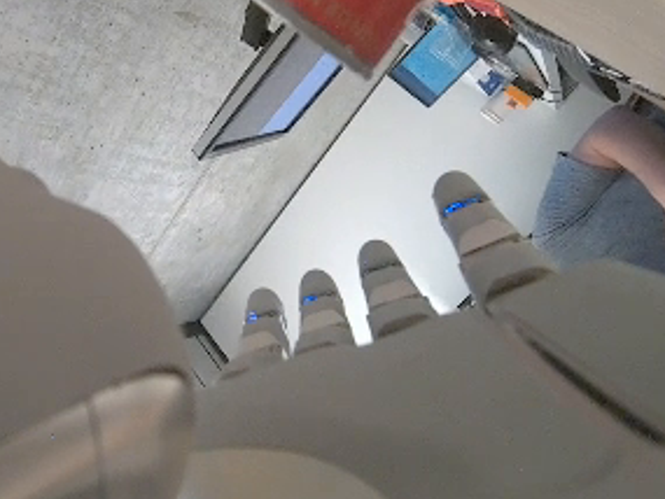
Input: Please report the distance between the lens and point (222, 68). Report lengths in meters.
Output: 1.53
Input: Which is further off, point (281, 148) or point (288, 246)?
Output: point (288, 246)
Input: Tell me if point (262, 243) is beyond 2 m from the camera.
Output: Yes
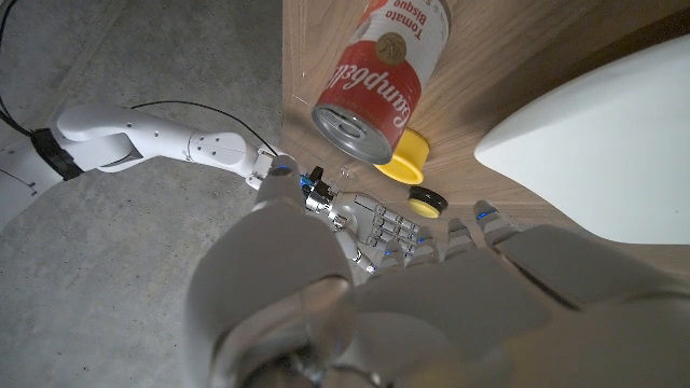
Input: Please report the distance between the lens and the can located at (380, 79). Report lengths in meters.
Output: 0.15
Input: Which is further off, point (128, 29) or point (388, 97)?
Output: point (128, 29)
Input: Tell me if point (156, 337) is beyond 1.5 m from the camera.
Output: No
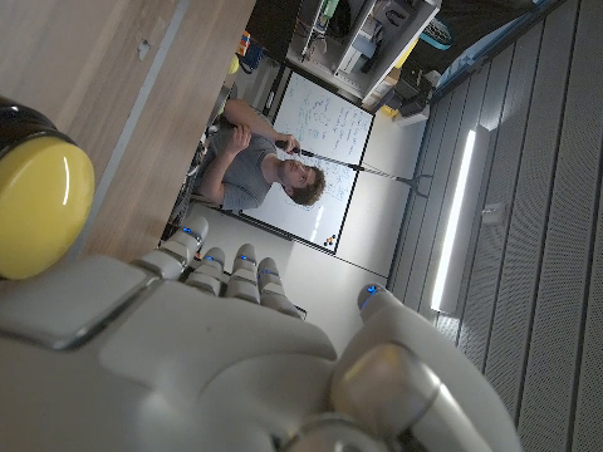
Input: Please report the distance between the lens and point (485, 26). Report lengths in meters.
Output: 1.98
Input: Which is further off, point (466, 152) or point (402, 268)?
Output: point (402, 268)
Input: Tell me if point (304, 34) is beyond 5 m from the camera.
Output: No
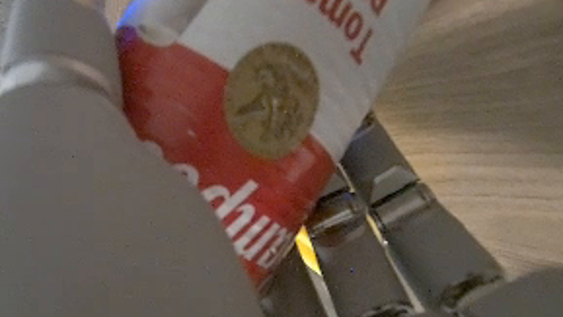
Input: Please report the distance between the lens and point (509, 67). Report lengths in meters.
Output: 0.13
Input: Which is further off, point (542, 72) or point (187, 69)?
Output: point (542, 72)
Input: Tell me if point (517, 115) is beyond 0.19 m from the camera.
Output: No
